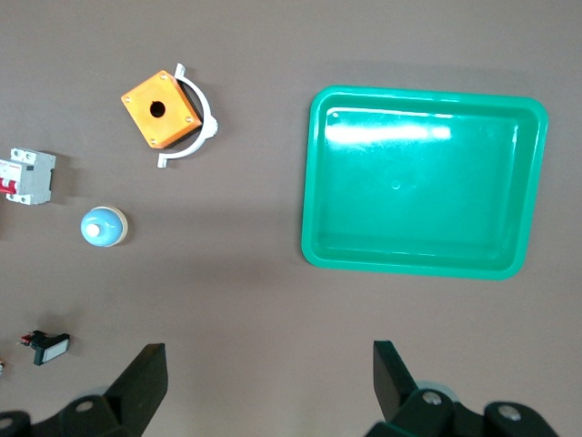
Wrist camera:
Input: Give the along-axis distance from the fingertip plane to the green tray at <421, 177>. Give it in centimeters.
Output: Approximately 37.3 centimeters.
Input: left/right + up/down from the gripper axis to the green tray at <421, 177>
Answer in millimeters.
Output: The in-plane displacement from the gripper axis to the green tray at <421, 177> amounts to 207 millimeters to the right and 80 millimeters up.
